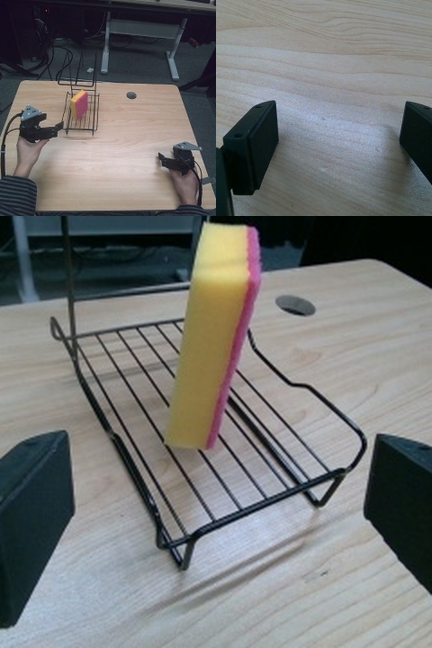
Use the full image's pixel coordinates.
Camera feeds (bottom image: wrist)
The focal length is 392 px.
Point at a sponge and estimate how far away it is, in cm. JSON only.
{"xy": [211, 342], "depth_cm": 18.4}
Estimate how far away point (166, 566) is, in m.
0.224
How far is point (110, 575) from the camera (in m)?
0.216
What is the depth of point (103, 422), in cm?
29.0
